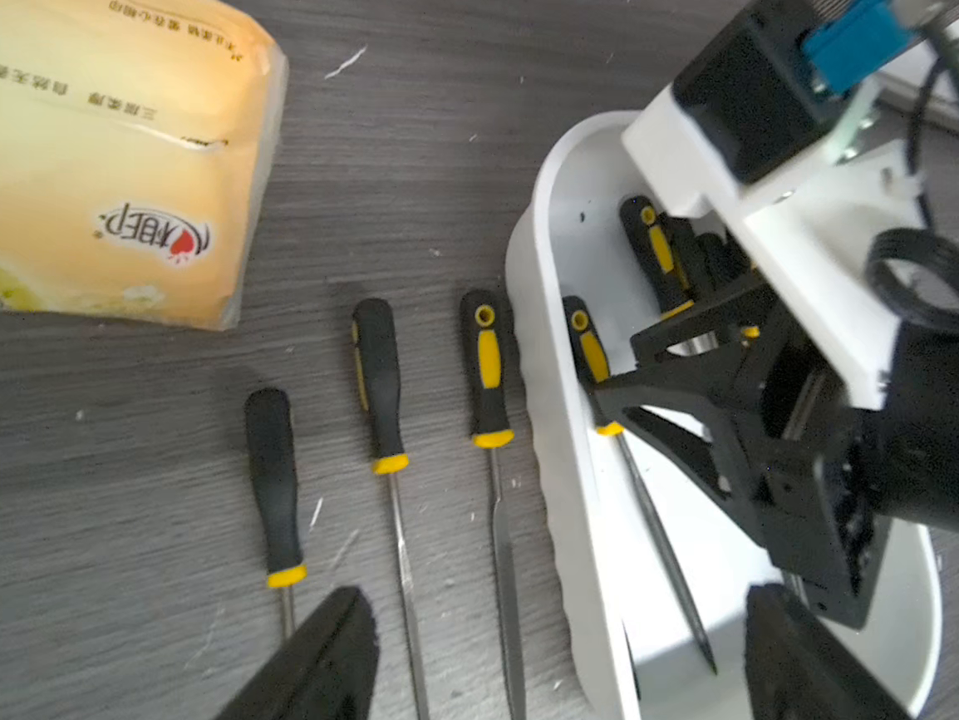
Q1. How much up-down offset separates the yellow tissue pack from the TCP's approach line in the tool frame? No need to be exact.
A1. up by 0.06 m

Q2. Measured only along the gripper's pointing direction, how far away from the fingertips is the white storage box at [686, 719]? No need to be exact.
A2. 0.07 m

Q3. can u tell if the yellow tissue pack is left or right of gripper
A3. left

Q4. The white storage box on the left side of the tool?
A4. no

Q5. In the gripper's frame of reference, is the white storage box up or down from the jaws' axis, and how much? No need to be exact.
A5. down by 0.16 m

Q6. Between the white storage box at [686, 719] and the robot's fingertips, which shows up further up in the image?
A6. the robot's fingertips

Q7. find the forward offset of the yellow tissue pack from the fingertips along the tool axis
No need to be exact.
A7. 0.10 m

